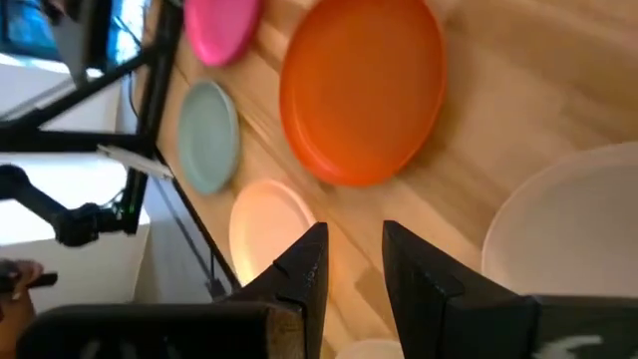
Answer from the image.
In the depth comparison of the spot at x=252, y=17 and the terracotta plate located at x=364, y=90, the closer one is the terracotta plate located at x=364, y=90.
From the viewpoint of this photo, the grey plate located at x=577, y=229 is 22 cm away.
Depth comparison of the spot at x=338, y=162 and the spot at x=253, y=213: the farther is the spot at x=253, y=213.
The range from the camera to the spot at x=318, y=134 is 36 cm.
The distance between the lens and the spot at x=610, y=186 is 21 cm.
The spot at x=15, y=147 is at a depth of 55 cm.
